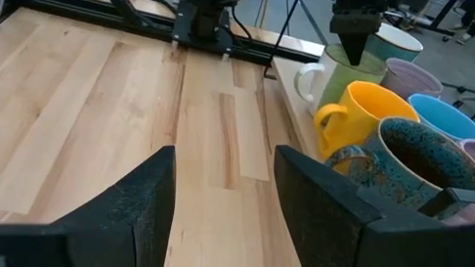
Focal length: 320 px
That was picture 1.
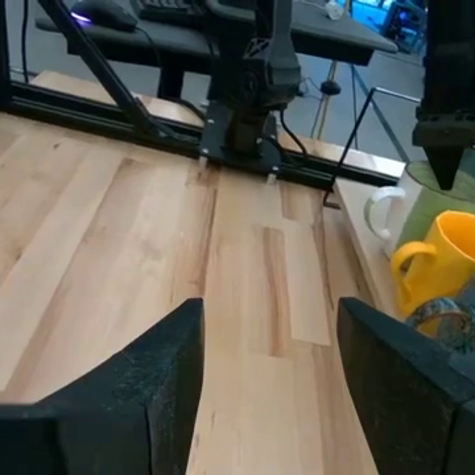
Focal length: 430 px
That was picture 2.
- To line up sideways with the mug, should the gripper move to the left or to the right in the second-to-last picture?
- Right.
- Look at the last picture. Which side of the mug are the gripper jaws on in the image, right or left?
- Left.
